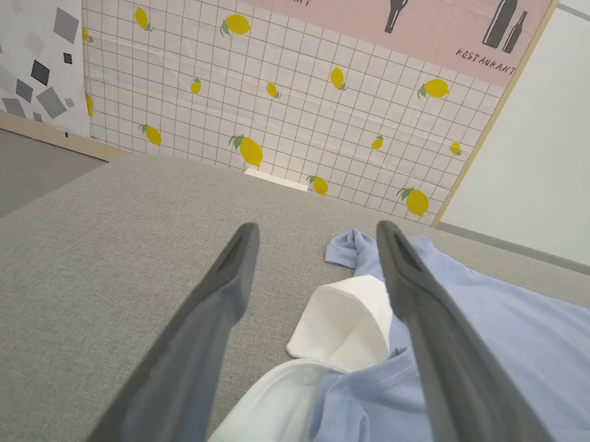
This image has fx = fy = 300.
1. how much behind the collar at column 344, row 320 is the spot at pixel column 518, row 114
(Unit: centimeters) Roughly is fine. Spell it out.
seventy-two centimetres
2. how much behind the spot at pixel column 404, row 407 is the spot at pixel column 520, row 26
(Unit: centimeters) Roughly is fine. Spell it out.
fifty-two centimetres
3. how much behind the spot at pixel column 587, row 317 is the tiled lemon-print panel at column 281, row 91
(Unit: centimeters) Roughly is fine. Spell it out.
fifty-two centimetres
